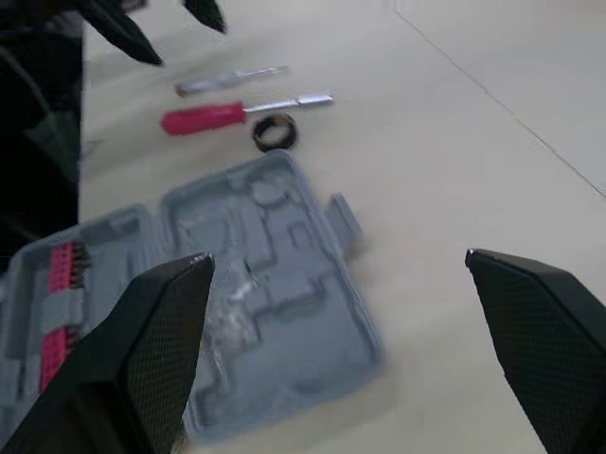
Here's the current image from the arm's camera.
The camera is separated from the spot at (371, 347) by 23 centimetres.
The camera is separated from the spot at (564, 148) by 31 centimetres.
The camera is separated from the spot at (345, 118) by 37 centimetres.
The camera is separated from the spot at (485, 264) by 9 centimetres.
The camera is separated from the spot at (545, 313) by 7 centimetres.
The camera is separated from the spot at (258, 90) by 42 centimetres.
